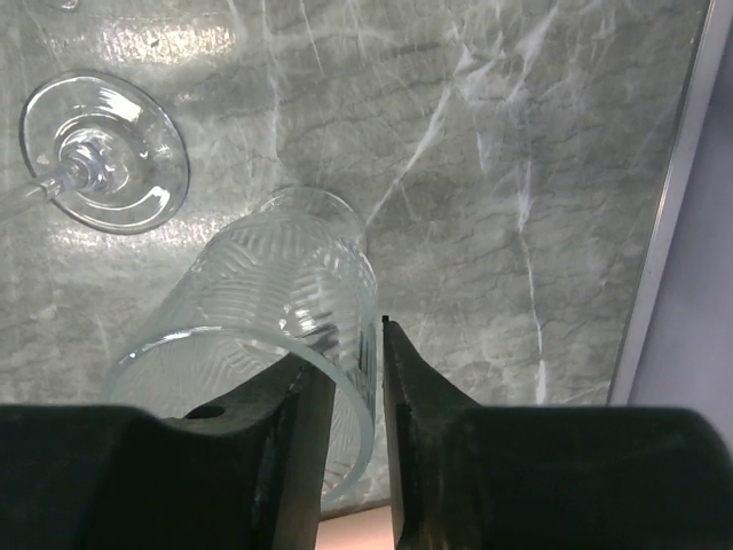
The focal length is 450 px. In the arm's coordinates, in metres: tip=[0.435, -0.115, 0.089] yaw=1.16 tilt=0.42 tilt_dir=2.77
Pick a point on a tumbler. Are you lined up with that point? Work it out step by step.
Tumbler: pixel (286, 287)
Spot straight below the gripper: (368, 246)
Offset right in the picture ~ -0.018 m
Offset up in the picture ~ 0.025 m (as if seen from straight overhead; perspective puts the point's pixel below the landing spot)
Picture right, in the arm's axes = (cos(yaw), sin(yaw)) = (cos(1.16), sin(1.16)) = (0.399, 0.917)
Picture up, in the arm's axes = (-sin(yaw), cos(yaw)) = (-0.917, 0.399)
Move = offset right * picture right + offset up * picture up = -0.018 * (0.399, 0.917) + 0.025 * (-0.917, 0.399) = (-0.030, -0.007) m
Target = tip + move = (0.435, -0.115) + (-0.030, -0.007) = (0.405, -0.122) m
Length of the move = sqrt((-0.030)**2 + (-0.007)**2) = 0.031 m
Lined up (within 0.02 m)? 0.031 >= 0.02, so no
